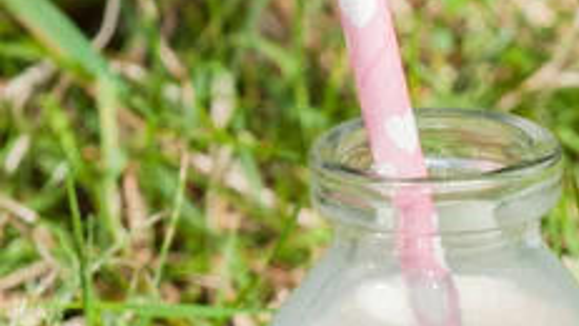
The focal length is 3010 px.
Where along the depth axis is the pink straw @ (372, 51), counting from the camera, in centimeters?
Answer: around 46.9 centimeters
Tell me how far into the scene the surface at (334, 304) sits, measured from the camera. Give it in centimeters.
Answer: around 46.7 centimeters
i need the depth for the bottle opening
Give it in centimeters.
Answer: around 48.2 centimeters
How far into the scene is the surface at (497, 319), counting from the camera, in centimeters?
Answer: around 46.3 centimeters
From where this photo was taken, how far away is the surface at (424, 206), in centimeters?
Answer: around 45.6 centimeters
